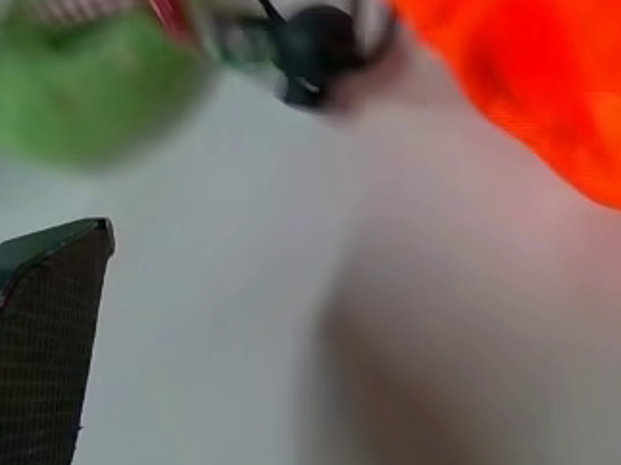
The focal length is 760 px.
Q1. Compare point 529,331 with point 360,170: which one is closer to the camera? Return JSON.
A1. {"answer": "point 529,331"}

Q2. How much farther from the camera is point 473,408 than point 47,262 (centimetres)? Return JSON.
A2. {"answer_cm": 3.4}

Q3. What distance separates point 275,331 from point 466,354 (centimetres)? Return JSON.
A3. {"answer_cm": 3.2}

